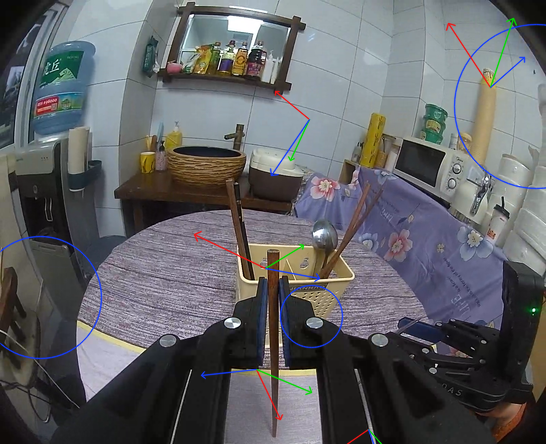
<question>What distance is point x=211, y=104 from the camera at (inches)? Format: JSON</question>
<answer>{"answer_in": 39.6}</answer>
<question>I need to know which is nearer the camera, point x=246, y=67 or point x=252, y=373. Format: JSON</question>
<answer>{"answer": "point x=252, y=373"}</answer>
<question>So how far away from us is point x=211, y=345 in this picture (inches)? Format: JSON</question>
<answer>{"answer_in": 2.5}</answer>
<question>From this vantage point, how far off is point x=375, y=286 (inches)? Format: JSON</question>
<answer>{"answer_in": 18.5}</answer>
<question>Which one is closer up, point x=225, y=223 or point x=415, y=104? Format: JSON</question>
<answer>{"answer": "point x=225, y=223"}</answer>
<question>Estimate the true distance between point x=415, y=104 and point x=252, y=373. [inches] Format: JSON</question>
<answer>{"answer_in": 57.3}</answer>
